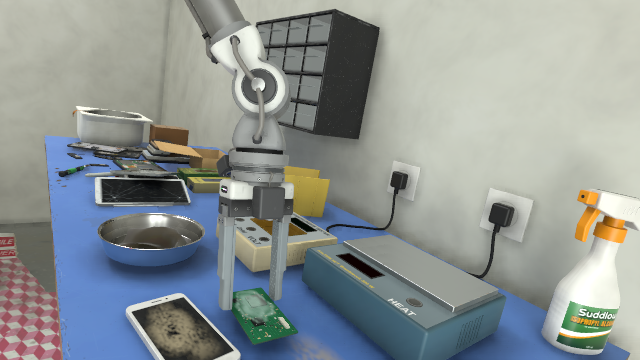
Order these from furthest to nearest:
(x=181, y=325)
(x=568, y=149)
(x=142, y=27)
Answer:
(x=142, y=27), (x=568, y=149), (x=181, y=325)

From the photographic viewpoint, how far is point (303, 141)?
1.190m

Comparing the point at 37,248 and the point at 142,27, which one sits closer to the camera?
the point at 37,248

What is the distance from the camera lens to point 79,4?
212.3 cm

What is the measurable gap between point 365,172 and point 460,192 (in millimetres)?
282

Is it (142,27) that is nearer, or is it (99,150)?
(99,150)

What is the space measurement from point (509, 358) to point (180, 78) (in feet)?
7.484

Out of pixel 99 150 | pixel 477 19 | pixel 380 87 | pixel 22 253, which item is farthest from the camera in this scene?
pixel 22 253

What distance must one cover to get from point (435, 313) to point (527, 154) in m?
0.400

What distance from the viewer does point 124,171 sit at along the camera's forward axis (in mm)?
858

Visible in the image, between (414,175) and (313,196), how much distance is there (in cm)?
24.8

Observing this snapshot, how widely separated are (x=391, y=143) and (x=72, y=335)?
735mm

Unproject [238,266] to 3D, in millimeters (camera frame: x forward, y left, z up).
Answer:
(561, 130, -138)

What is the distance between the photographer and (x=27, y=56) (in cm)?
204.3

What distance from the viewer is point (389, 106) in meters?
0.900

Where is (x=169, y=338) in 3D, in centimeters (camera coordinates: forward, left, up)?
(36.5, 15.7, -16.5)

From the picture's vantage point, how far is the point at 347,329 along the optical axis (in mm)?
447

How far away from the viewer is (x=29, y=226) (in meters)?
2.203

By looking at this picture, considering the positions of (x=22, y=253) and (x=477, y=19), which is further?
(x=22, y=253)

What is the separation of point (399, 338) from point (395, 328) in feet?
0.036

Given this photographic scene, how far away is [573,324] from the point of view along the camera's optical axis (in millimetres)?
471

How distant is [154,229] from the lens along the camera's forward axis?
54.4 centimetres

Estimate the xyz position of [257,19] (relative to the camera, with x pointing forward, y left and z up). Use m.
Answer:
(1.448, 0.258, 0.663)
